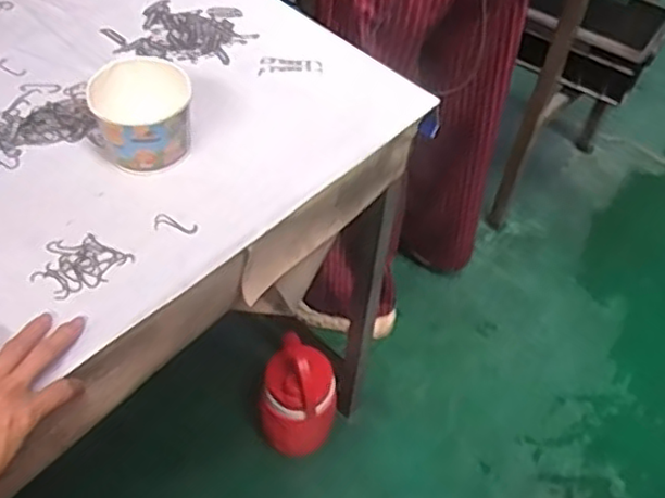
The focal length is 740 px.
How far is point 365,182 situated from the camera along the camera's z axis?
2.554 ft

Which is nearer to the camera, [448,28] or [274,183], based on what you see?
[274,183]

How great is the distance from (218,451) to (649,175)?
121.9 cm

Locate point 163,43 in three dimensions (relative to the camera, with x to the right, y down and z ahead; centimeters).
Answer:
(-18.8, -22.8, 81.1)

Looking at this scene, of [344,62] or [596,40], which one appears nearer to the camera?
[344,62]

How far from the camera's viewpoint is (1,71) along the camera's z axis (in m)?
0.778

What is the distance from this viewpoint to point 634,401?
4.708 feet

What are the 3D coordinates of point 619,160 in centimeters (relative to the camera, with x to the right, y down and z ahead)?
(70.7, -22.1, 183.6)

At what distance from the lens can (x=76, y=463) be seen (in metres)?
1.208

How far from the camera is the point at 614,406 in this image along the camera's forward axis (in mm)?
1430

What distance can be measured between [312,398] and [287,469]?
0.595 feet

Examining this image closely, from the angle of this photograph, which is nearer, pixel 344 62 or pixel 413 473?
pixel 344 62

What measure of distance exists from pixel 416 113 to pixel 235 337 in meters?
0.664

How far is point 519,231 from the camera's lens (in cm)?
168.3

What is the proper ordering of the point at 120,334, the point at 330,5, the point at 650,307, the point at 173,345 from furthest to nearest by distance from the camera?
the point at 650,307, the point at 330,5, the point at 173,345, the point at 120,334

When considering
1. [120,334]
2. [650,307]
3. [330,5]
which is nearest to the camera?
[120,334]

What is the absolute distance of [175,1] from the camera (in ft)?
2.809

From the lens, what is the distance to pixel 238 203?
2.235 feet

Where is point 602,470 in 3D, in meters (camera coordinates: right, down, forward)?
(0.479, 0.391, 1.365)

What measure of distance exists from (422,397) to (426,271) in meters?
0.313

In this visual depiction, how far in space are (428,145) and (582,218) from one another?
0.635m

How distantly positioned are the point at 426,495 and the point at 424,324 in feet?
1.160

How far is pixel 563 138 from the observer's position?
1848mm
